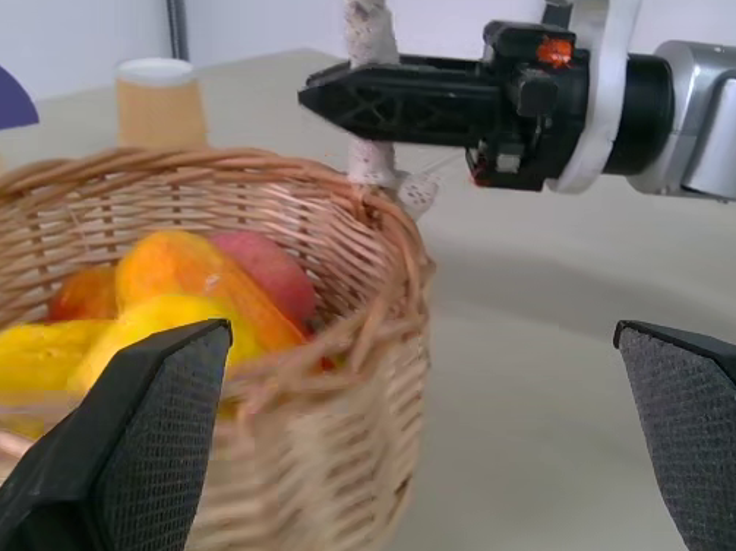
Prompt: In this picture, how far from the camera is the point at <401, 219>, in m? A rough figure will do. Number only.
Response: 0.22

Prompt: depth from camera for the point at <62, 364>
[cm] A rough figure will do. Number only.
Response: 20

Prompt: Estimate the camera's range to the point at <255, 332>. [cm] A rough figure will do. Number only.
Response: 20

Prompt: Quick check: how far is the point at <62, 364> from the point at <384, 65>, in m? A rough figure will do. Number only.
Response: 0.16

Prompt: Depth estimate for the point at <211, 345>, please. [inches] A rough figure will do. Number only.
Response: 4

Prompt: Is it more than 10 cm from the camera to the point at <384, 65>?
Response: yes

